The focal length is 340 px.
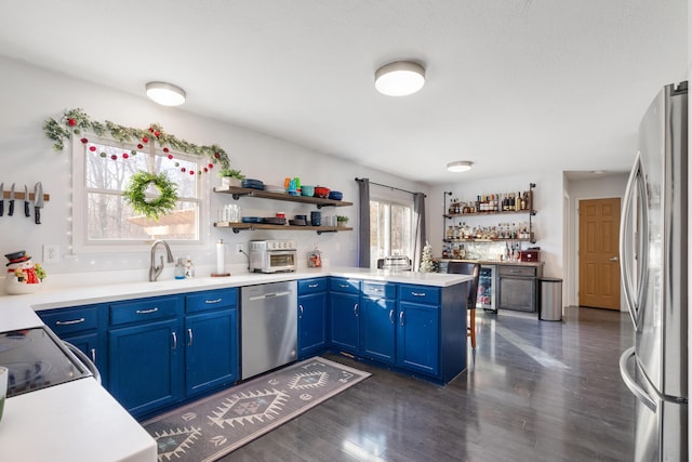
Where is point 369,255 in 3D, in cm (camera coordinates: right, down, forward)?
(36, 39, 534)

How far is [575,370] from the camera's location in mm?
3340

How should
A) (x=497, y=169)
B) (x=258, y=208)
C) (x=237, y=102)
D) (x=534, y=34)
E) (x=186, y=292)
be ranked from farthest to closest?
1. (x=497, y=169)
2. (x=258, y=208)
3. (x=237, y=102)
4. (x=186, y=292)
5. (x=534, y=34)

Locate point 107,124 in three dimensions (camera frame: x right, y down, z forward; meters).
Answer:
(-1.92, -0.85, 2.76)

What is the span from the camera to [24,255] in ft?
7.54

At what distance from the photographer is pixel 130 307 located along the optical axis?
2303 millimetres

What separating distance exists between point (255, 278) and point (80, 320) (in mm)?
1317

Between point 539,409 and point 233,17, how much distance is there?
336 centimetres

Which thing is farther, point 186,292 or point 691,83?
point 186,292

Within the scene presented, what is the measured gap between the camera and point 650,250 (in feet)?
4.72

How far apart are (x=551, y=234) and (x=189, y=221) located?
5.69m

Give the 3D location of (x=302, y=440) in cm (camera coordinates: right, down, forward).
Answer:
(-28, 133, 218)

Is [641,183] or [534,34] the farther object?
[534,34]

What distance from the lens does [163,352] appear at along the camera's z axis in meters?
2.47

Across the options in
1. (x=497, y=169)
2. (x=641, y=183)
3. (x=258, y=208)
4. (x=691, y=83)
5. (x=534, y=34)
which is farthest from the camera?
(x=497, y=169)

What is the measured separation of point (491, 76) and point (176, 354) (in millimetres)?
3130

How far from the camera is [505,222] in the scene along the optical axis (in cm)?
645

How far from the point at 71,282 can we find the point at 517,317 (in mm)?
5878

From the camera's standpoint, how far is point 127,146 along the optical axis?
2.92 metres

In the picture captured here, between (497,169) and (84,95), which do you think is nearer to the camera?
(84,95)

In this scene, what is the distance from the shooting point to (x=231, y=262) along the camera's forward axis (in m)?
3.63

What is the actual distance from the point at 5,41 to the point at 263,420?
9.76ft

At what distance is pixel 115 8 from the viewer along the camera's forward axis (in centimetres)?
185
